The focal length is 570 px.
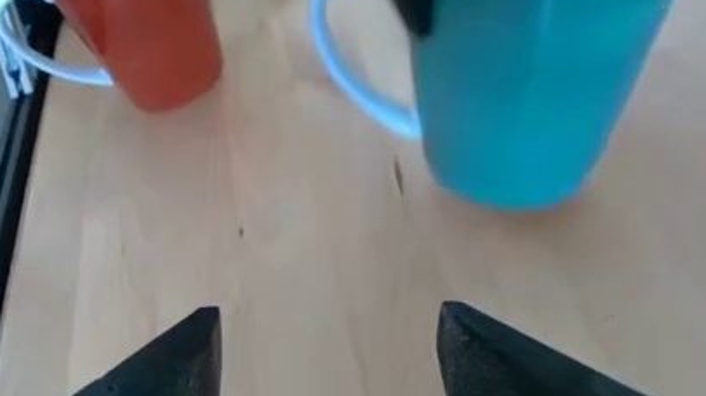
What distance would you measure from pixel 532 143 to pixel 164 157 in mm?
220

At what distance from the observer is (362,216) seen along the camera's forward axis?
0.29 m

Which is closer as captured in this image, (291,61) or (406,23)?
(406,23)

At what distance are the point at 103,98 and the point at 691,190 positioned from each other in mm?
359

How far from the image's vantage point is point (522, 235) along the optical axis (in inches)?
10.76

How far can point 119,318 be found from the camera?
0.28 meters

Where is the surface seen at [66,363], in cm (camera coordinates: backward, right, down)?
(-26.3, -14.4, 8.4)

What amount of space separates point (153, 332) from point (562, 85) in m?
0.21

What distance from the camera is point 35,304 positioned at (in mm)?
289

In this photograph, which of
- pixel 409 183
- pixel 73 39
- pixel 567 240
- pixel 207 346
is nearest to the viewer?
pixel 207 346

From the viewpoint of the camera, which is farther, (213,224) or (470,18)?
(213,224)

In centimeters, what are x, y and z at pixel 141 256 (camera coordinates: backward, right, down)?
(-29.9, -11.7, 3.2)

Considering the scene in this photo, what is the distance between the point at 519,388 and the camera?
7.7 cm

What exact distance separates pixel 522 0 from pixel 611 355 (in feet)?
0.46

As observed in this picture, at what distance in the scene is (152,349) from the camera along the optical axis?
0.08m

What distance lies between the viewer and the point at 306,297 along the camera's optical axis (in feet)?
0.88

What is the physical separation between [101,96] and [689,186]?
1.185 ft

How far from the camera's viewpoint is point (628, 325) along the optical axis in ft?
0.79

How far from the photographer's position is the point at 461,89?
223mm

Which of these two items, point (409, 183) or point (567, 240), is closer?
point (567, 240)

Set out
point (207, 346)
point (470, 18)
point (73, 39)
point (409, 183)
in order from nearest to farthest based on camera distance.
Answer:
point (207, 346) < point (470, 18) < point (409, 183) < point (73, 39)

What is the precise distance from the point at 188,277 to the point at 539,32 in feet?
0.64

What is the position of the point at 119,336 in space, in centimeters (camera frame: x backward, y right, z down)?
(-26.9, -11.8, 7.0)
